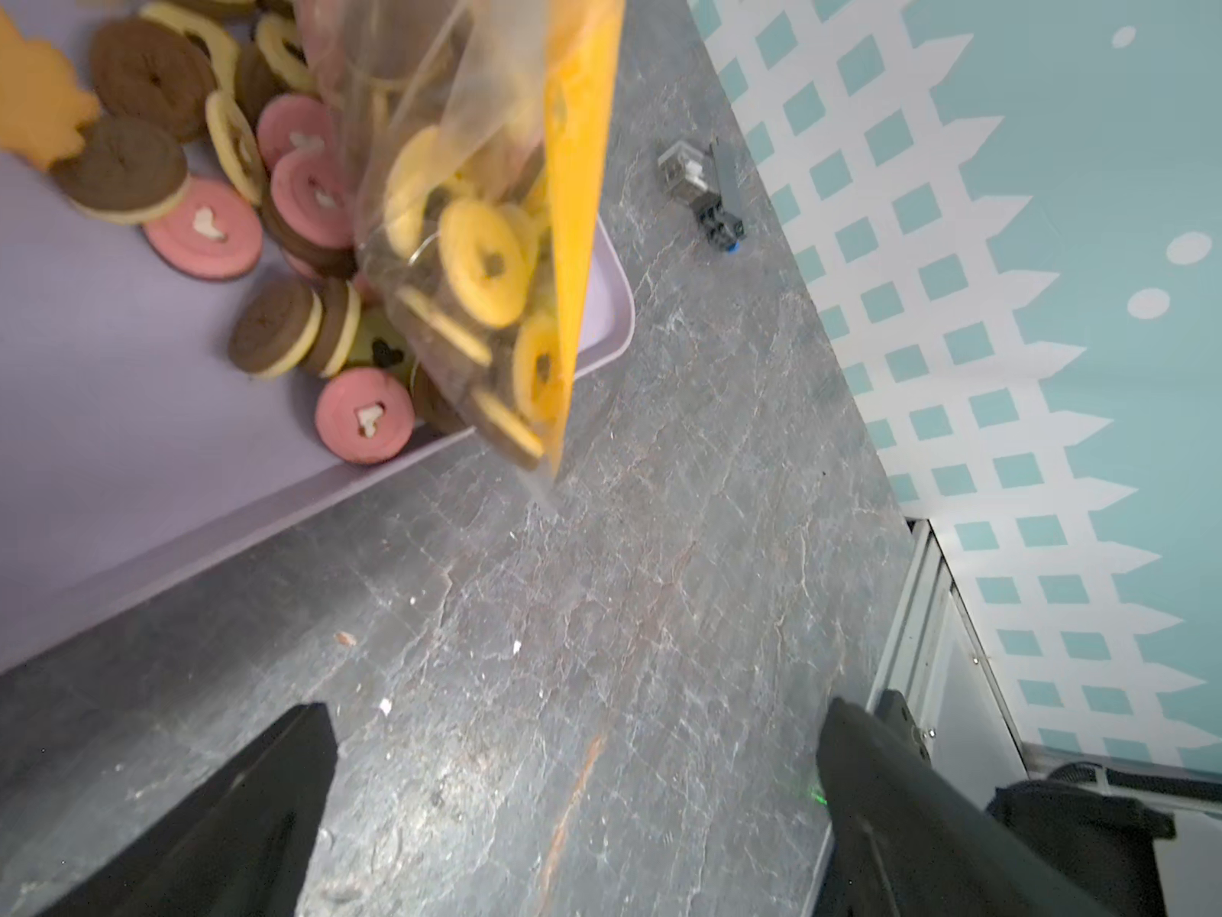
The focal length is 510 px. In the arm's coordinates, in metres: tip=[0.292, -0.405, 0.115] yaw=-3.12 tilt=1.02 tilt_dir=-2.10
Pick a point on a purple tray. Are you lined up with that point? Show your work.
Purple tray: at (63, 456)
Where the gripper would land if it went straight down: (375, 695)
Error right in the picture: about -0.088 m
Error up in the picture: about 0.057 m
Picture right, in the arm's axes = (cos(yaw), sin(yaw)) = (cos(-3.12), sin(-3.12)) = (-1.000, -0.022)
Picture up, in the arm's axes = (-sin(yaw), cos(yaw)) = (0.022, -1.000)
Move = error right * picture right + error up * picture up = -0.088 * (-1.000, -0.022) + 0.057 * (0.022, -1.000) = (0.089, -0.055) m
Target = tip + move = (0.292, -0.405) + (0.089, -0.055) = (0.381, -0.460) m
Length of the move = sqrt(0.089^2 + (-0.055)^2) = 0.105 m
Lined up (within 0.02 m)? 0.105 >= 0.02, so no
